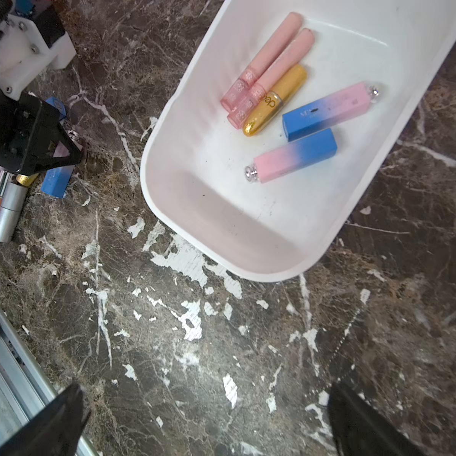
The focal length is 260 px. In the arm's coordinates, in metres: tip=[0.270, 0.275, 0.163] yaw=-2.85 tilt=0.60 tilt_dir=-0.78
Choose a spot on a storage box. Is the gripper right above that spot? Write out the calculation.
Storage box: pixel (218, 221)
Going straight down, the gripper lands at: (256, 295)
Error right in the image: about -0.038 m
Error up in the image: about 0.067 m
Image right, in the arm's axes = (cos(yaw), sin(yaw)) = (cos(-2.85), sin(-2.85)) = (-0.958, -0.287)
Image up, in the arm's axes = (-sin(yaw), cos(yaw)) = (0.287, -0.958)
Move = error right * image right + error up * image up = -0.038 * (-0.958, -0.287) + 0.067 * (0.287, -0.958) = (0.056, -0.053) m
New position = tip + move = (0.270, 0.275) + (0.056, -0.053) = (0.326, 0.222) m
Length of the move = sqrt(0.056^2 + (-0.053)^2) = 0.077 m
Lined up (within 0.02 m)? 0.077 >= 0.02, so no
